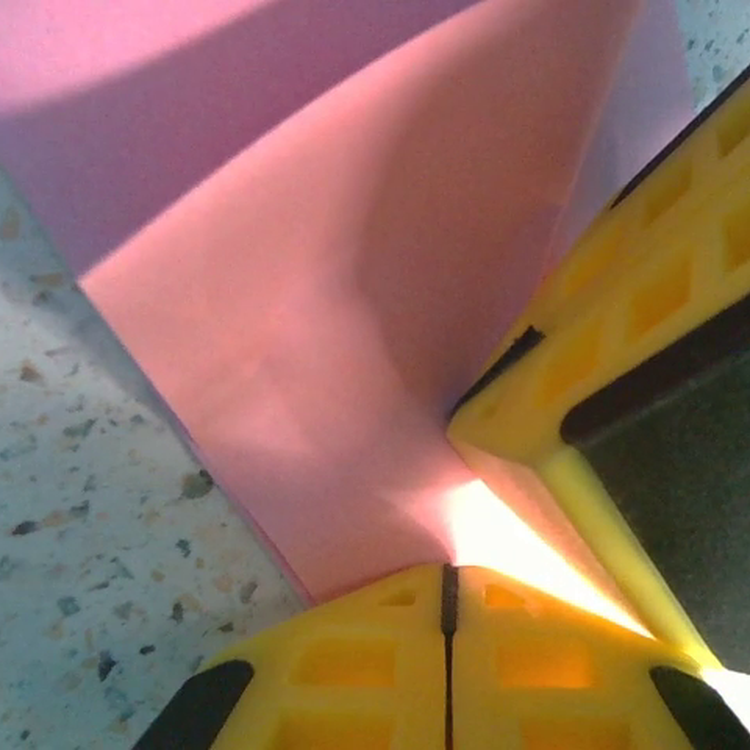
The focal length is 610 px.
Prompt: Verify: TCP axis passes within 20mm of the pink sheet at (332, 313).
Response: no

